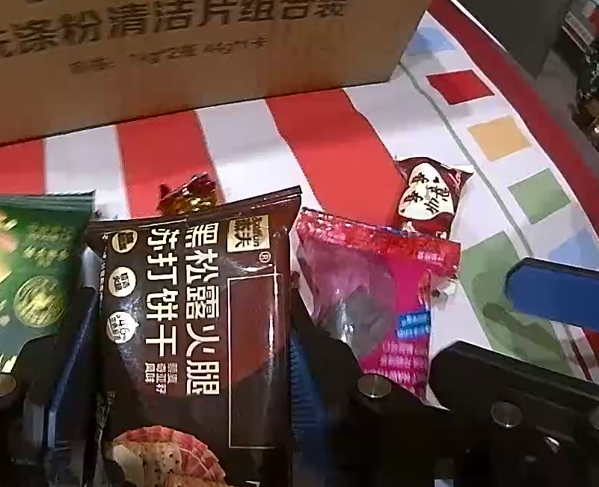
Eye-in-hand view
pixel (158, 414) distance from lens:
3.8 in
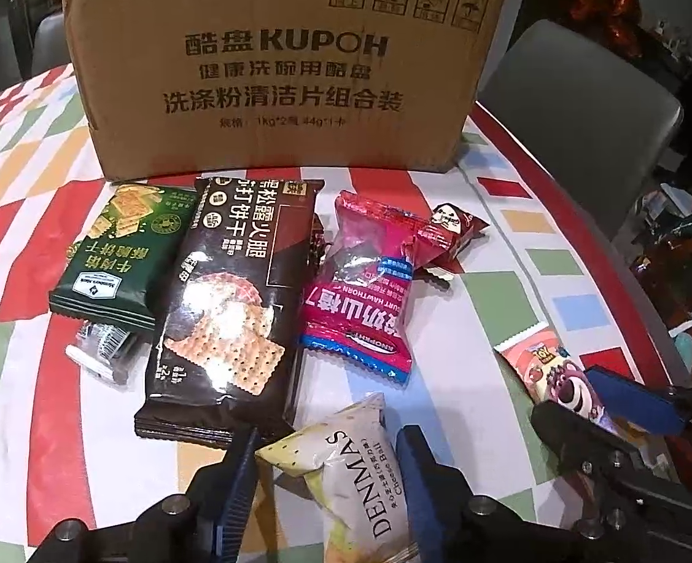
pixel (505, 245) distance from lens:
8.4 in
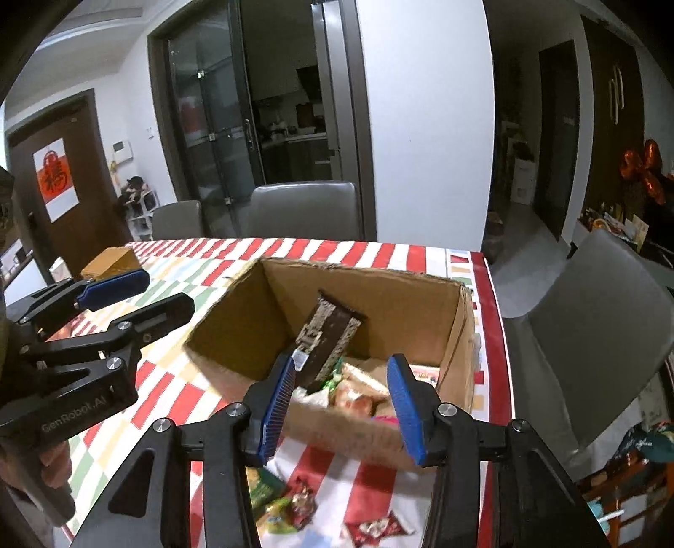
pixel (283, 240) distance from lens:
25.6 in
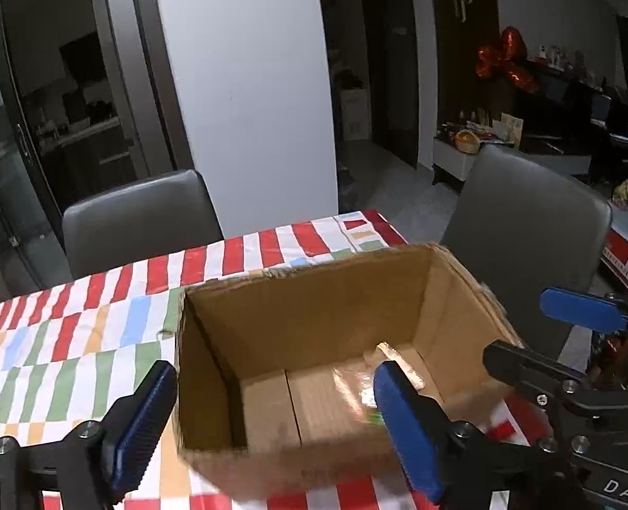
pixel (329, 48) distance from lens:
124.1 in
